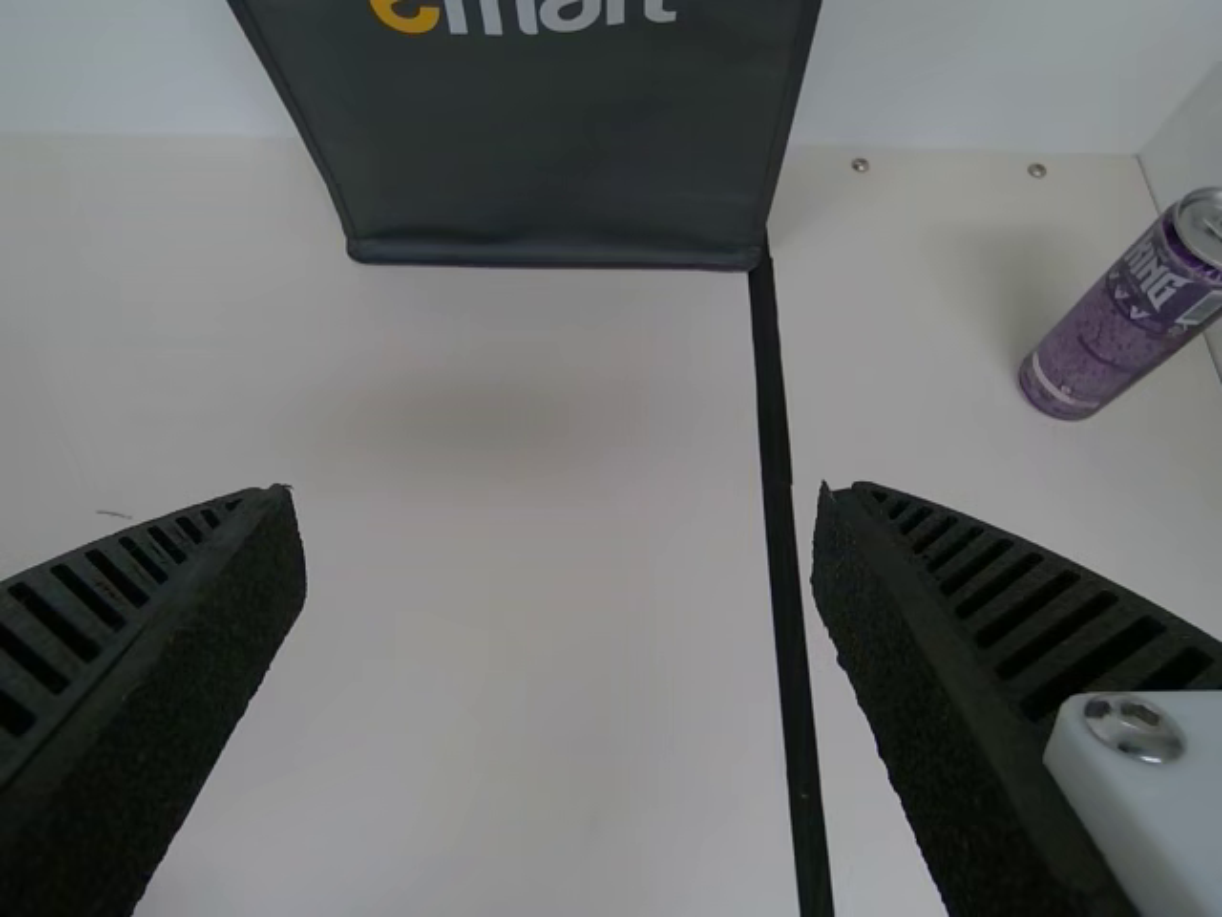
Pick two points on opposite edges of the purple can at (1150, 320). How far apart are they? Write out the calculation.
Actual size: about 5.6 cm
Edge pixels: (1105, 275), (1178, 348)
Size in pixels = sqrt((1178 - 1105)^2 + (348 - 275)^2) = 103 px
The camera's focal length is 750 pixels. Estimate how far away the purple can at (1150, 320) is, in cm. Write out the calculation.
Depth = focal length * actual size / size in pixels = 750 * 5.6 / 103 = 40.8 cm
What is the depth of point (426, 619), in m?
0.433
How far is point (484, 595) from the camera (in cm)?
44.0
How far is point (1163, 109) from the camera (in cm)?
56.8
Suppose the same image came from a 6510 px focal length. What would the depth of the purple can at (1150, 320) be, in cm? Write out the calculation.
Depth = focal length * actual size / size in pixels = 6510 * 5.6 / 103 = 353.9 cm
